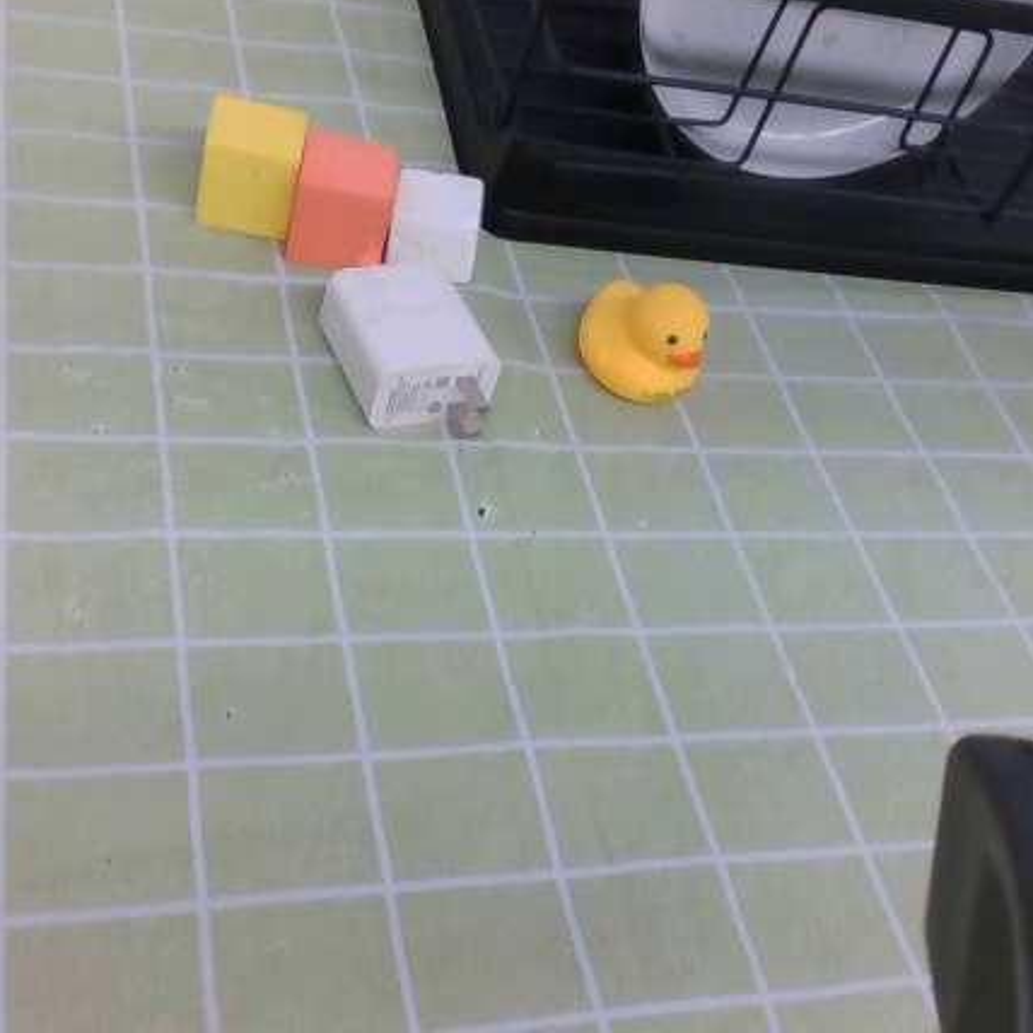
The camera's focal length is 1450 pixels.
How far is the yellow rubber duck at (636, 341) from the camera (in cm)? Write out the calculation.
Real span ≈ 4.7 cm
Endpoints: (579, 337), (702, 347)
Apparent span = sqrt((702 - 579)^2 + (347 - 337)^2) = 123 px
Distance = focal length * real span / apparent span = 1450 * 4.7 / 123 = 55.4 cm
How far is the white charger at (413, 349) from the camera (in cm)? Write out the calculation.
Real span ≈ 6.0 cm
Endpoints: (372, 265), (447, 419)
Apparent span = sqrt((447 - 372)^2 + (419 - 265)^2) = 171 px
Distance = focal length * real span / apparent span = 1450 * 6.0 / 171 = 50.9 cm
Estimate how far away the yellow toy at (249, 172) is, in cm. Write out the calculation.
Real span ≈ 4.7 cm
Endpoints: (238, 230), (263, 104)
Apparent span = sqrt((263 - 238)^2 + (230 - 104)^2) = 128 px
Distance = focal length * real span / apparent span = 1450 * 4.7 / 128 = 53.2 cm
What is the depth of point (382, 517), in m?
0.467
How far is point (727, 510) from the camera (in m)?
0.511
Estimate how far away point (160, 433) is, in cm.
46.7
